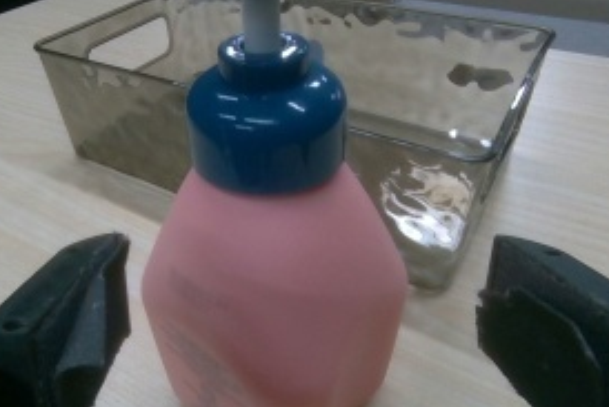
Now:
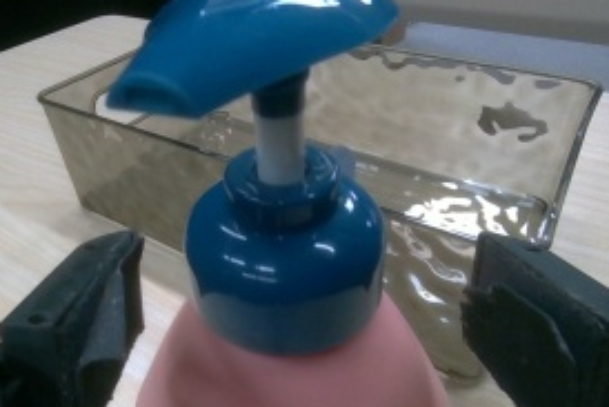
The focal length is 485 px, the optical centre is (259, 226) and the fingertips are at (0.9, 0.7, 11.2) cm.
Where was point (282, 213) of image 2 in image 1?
[264, 75]
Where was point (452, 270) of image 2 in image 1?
[416, 192]
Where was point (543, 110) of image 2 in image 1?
[505, 59]
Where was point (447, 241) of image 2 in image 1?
[410, 155]
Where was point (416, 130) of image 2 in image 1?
[390, 83]
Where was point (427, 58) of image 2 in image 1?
[401, 13]
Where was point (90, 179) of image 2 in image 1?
[85, 126]
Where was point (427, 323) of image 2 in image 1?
[397, 238]
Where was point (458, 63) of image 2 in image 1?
[430, 16]
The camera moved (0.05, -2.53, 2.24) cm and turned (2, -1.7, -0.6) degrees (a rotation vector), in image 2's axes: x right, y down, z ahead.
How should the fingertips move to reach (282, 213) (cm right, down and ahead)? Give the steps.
Same point in image 1: (264, 75)
Lens distortion: small
With the camera's turn undone = (264, 75) rotated by (-2, 1.7, 0.6) degrees = (280, 93)
Parallax in y = 93 - 213 = -120 px
Pixels from centre = 93 - 226 = -133 px
Depth = (focal length · move down - pixels from centre · move ahead) / parallax = (485 · (-2.53) - (-133) · 2.24) / (-120) = (-1227.05 - (-297.92)) / (-120) = -929.13 / (-120) = 7.7 cm
Right of the camera = (x - centre x) · depth / focal length = (282 - 259) · 7.7 / 485 = 0.4 cm
Down from the camera = (y - centre y) · depth / focal length = (213 - 226) · 7.7 / 485 = -0.2 cm
Offset = (right, down, depth) - fingertips = (0.4, -0.2, 7.7) - (0.9, 0.7, 11.2) = (-0.5, -0.9, -3.5) cm
Between the fingers? no
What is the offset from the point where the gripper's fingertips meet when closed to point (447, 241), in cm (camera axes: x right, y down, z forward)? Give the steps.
Same point in image 1: (410, 155)
Lens distortion: small
With the camera's turn undone = (410, 155) rotated by (-2, 1.7, 0.6) degrees = (426, 173)
Parallax in y = 173 - 241 = -68 px
Pixels from centre = 173 - 226 = -53 px
Depth = (focal length · move down - pixels from centre · move ahead) / parallax = (485 · (-2.53) - (-53) · 2.24) / (-68) = (-1227.05 - (-118.72)) / (-68) = -1108.33 / (-68) = 16.3 cm
Right of the camera = (x - centre x) · depth / focal length = (447 - 259) · 16.3 / 485 = 6.3 cm
Down from the camera = (y - centre y) · depth / focal length = (241 - 226) · 16.3 / 485 = 0.5 cm
Offset = (right, down, depth) - fingertips = (6.3, 0.5, 16.3) - (0.9, 0.7, 11.2) = (5.4, -0.2, 5.1) cm
Between the fingers? no
